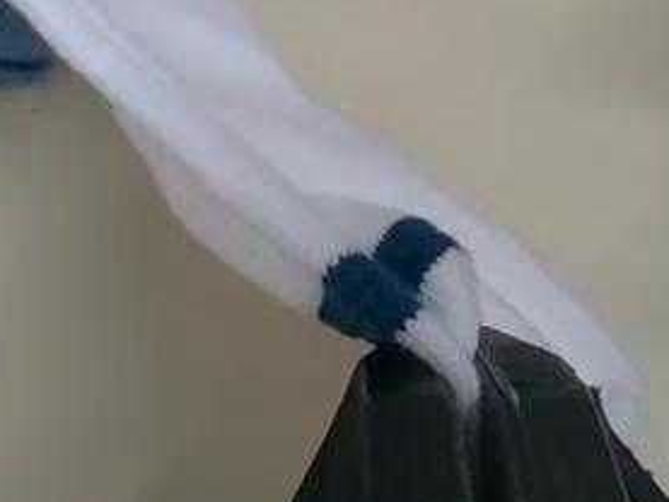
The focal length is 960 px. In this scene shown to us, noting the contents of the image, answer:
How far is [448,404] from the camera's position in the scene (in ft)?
0.24

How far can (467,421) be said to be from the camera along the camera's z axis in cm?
7.6

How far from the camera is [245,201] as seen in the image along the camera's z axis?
91 millimetres

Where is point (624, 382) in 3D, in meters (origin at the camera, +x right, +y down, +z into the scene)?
(0.039, 0.018, 0.128)

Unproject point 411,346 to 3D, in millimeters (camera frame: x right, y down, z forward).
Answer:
(6, 8, 80)

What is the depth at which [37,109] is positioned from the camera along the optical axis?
17.9cm

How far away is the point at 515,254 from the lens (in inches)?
4.79

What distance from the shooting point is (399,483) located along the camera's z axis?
68 mm

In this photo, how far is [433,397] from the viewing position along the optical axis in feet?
0.25

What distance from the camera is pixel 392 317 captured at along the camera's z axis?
8.0 centimetres

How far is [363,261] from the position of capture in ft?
0.28
